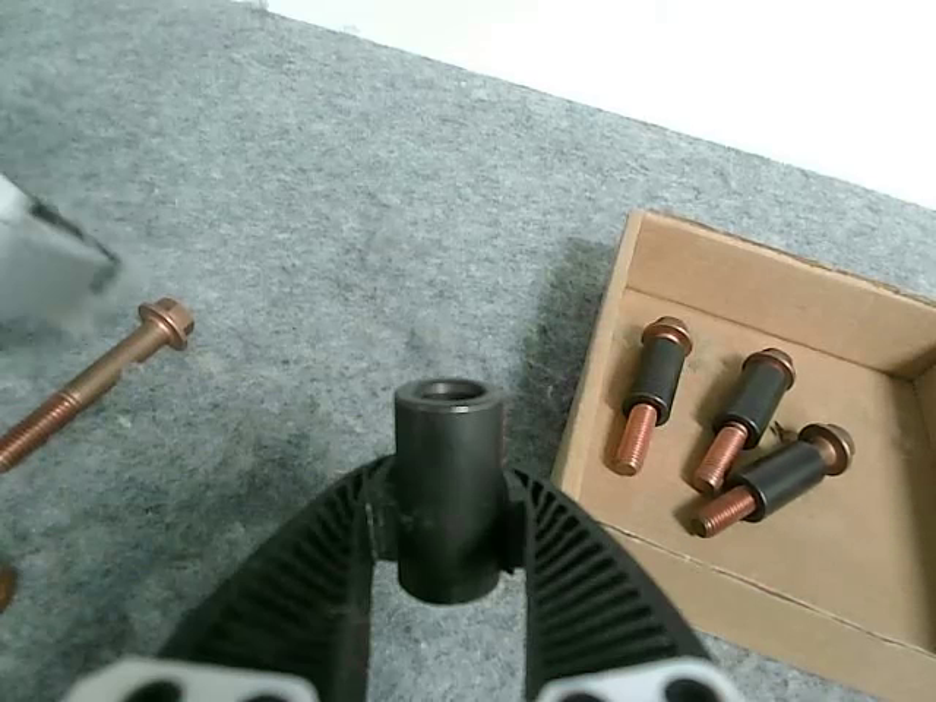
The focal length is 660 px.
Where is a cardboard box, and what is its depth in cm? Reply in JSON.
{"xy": [819, 300], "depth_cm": 27.9}
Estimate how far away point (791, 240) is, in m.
0.36
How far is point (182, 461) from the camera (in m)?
0.21
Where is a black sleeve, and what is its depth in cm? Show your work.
Position in the image: (446, 439)
Opposite edges: (448, 378), (448, 604)
Span in pixels = 604 - 378 = 226 px
Real span: about 3.9 cm
Depth = focal length * real span / span in pixels = 660 * 3.9 / 226 = 11.4 cm
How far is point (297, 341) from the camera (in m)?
0.25
